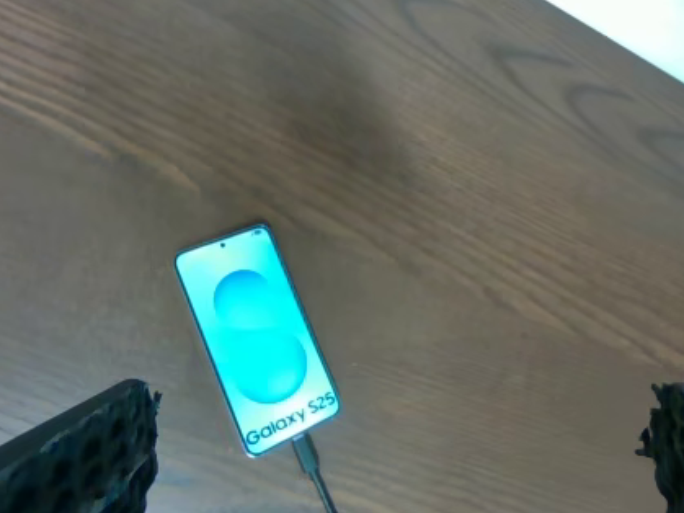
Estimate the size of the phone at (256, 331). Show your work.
True span ≈ 14.3 cm
Edges: (221, 239), (296, 434)
Span in pixels = √((296 − 221)² + (434 − 239)²) = 209 px
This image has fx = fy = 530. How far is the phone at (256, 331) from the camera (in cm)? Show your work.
Depth = focal length × true span ÷ span in pixels = 530 × 14.3 ÷ 209 = 36.3 cm
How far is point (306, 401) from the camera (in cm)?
36.4
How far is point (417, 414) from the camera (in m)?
0.403
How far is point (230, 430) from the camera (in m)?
0.350
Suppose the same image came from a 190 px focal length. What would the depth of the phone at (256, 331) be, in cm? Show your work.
Depth = focal length × true span ÷ span in pixels = 190 × 14.3 ÷ 209 = 13.0 cm
